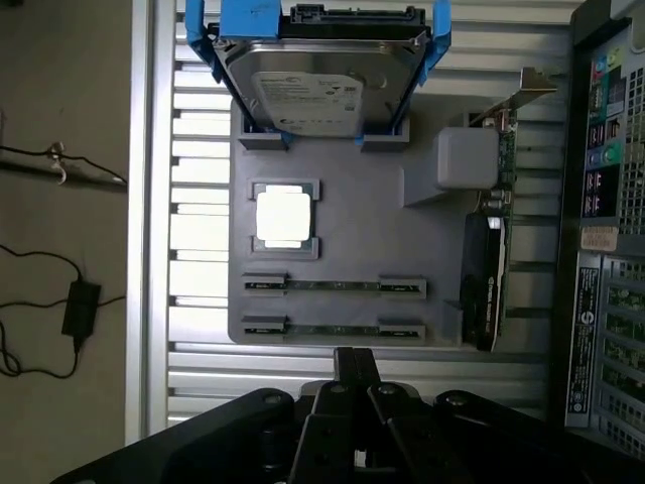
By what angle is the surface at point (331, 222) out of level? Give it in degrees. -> about 1 deg
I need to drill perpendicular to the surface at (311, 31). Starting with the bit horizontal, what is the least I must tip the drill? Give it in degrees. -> about 86 deg
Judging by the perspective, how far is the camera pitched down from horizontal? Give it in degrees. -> about 88 deg
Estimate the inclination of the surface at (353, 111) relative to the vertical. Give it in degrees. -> about 2 deg
